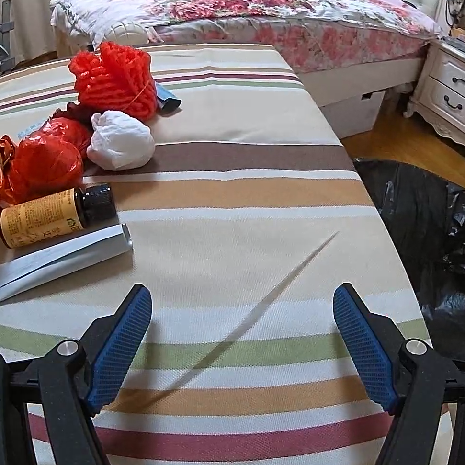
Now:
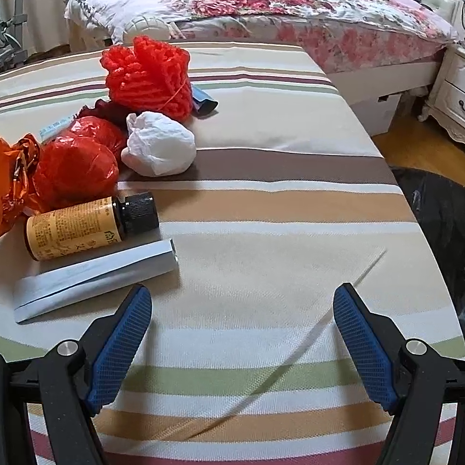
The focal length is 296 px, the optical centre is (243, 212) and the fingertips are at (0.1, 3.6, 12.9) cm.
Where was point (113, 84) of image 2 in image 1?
[80, 87]
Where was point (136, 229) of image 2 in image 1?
[97, 217]
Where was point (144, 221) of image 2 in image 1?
[103, 209]
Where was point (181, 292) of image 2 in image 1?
[132, 272]
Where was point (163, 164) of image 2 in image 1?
[120, 157]
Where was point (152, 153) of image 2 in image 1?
[111, 148]
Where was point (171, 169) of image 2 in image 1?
[128, 162]
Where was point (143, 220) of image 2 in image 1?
[102, 208]
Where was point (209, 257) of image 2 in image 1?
[162, 240]
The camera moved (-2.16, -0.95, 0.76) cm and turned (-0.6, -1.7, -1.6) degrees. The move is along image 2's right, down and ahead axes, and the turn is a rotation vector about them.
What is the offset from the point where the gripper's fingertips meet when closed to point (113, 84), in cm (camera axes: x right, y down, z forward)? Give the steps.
Same point in image 1: (80, 87)
Lens distortion: too large to triangulate
Estimated depth ≈ 16.2 cm
Right of the camera ≈ -8.3 cm
Down from the camera ≈ -8.1 cm
From the fingertips = (right, down, depth) - fingertips = (-8.3, -8.1, 16.2) - (0.1, 3.6, 12.9) = (-8.4, -11.7, 3.3) cm
If I closed now, would that point be between the fingertips? no
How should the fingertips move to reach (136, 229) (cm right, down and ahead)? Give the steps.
Same point in image 1: (97, 217)
Lens distortion: too large to triangulate
Estimated depth ≈ 13.9 cm
Right of the camera ≈ -5.3 cm
Down from the camera ≈ 0.8 cm
From the fingertips = (right, down, depth) - fingertips = (-5.3, 0.8, 13.9) - (0.1, 3.6, 12.9) = (-5.4, -2.8, 1.0) cm
If I closed now, would that point be between the fingertips? no
